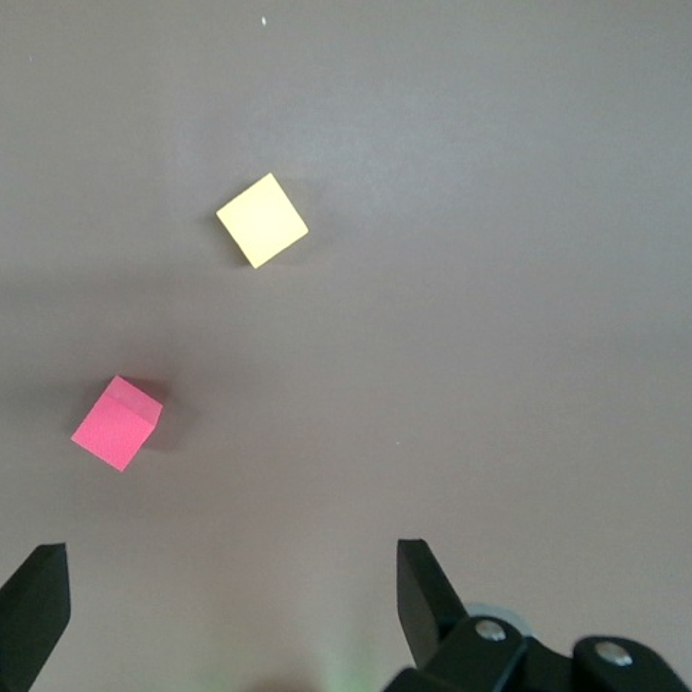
[INFO] gripper opening for the yellow-looking block at 261,219: 2.3in.
[INFO] depth at the yellow-looking block at 261,219: 19.9in.
